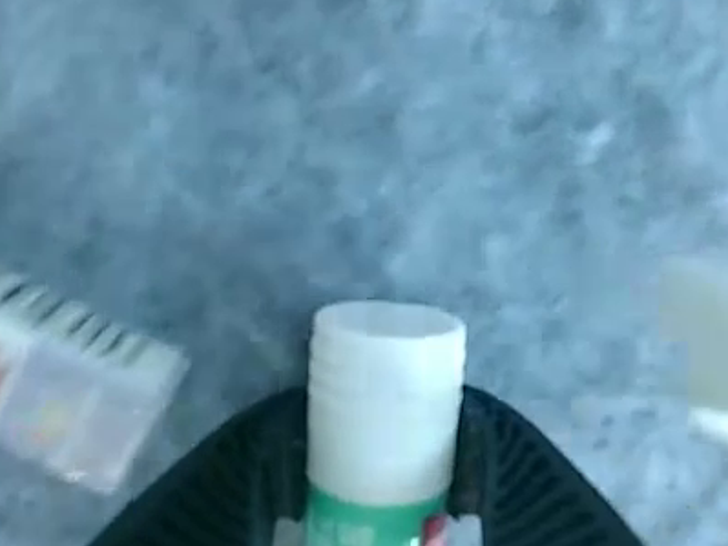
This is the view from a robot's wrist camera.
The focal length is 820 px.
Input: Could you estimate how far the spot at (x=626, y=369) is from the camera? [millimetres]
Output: about 133 millimeters
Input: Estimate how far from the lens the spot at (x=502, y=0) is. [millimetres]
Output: about 117 millimeters
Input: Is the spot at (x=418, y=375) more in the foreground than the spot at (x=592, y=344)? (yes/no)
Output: yes
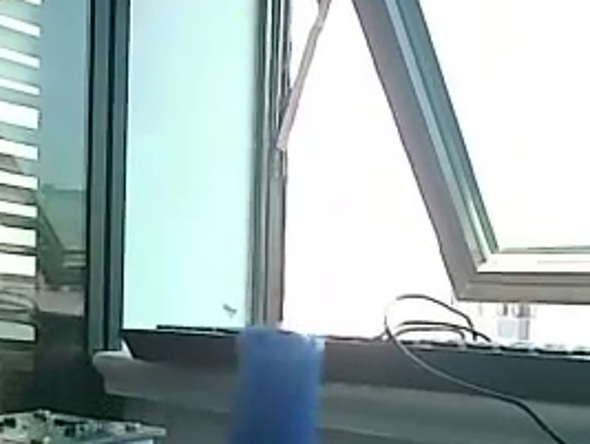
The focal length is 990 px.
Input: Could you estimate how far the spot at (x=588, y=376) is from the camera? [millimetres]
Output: about 450 millimeters
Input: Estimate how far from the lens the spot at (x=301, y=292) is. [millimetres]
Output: about 844 millimeters
